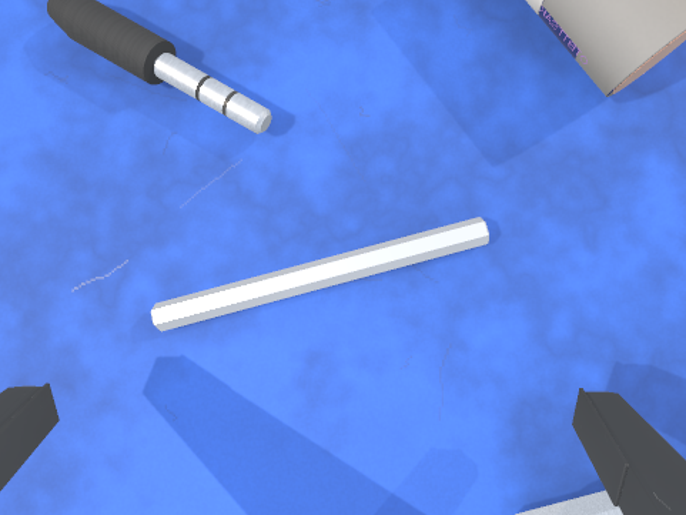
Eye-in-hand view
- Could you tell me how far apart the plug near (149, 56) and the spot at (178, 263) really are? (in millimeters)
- 48mm
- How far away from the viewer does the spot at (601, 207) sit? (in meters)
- 0.116m
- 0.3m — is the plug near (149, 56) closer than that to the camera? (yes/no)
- yes
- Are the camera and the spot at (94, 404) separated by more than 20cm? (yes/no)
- no
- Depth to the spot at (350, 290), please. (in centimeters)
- 11.9cm
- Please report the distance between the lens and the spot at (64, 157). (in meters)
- 0.128m
